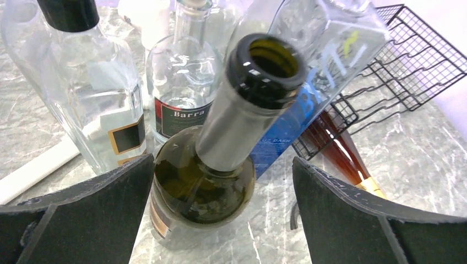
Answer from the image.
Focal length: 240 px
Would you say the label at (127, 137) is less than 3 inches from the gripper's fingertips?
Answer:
No.
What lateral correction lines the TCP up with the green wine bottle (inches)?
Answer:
Left by 0.4 inches.
